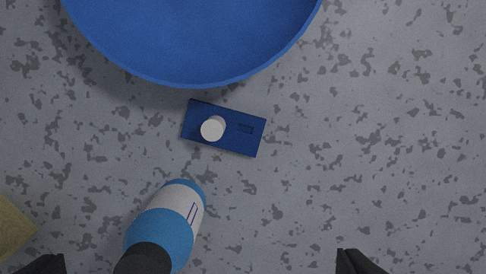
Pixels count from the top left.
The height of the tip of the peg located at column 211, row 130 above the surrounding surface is 3 cm.
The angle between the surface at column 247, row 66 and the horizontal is 67 degrees.
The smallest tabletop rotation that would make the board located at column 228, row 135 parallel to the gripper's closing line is 16 degrees.
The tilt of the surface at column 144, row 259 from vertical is 89 degrees.
